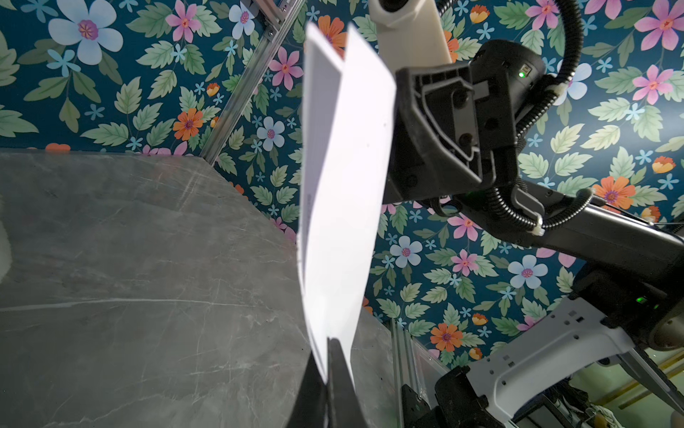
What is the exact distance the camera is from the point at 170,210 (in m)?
0.45

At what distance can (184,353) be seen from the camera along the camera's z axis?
289mm

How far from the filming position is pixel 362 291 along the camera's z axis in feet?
0.40

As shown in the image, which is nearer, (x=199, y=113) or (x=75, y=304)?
(x=75, y=304)

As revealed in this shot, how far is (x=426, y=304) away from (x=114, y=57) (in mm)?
848

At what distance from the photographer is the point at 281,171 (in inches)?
27.80

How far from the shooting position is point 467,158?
0.13 m

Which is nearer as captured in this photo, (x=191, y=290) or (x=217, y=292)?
(x=191, y=290)

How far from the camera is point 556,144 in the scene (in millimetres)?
567

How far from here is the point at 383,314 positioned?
72.4 centimetres

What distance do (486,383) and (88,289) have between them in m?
0.53

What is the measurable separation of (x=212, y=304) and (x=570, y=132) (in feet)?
2.71

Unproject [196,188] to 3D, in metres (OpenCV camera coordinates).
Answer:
(-0.309, -0.058, 0.550)

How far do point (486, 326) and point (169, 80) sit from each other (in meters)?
0.96

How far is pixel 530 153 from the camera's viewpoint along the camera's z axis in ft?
1.91

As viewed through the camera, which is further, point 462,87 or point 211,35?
point 211,35

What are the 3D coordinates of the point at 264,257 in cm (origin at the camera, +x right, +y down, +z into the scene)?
(-14.9, 8.8, 53.5)

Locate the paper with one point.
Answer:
(346, 178)
